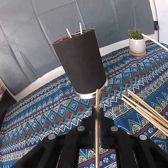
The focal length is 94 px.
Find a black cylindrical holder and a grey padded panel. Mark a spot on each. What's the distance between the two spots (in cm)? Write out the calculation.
Black cylindrical holder: at (81, 64), depth ≈ 19.8 cm
Grey padded panel: at (66, 11), depth ≈ 32.5 cm
Gap across the image ≈ 33.6 cm
Depth gap = 32.5 − 19.8 = 12.7 cm
Straight-line distance = √(gap across the image² + depth gap²) = √(33.6² + 12.7²) = 35.9 cm
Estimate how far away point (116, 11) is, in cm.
41.1
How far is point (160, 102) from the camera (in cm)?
18.4
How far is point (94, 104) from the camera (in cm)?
23.2
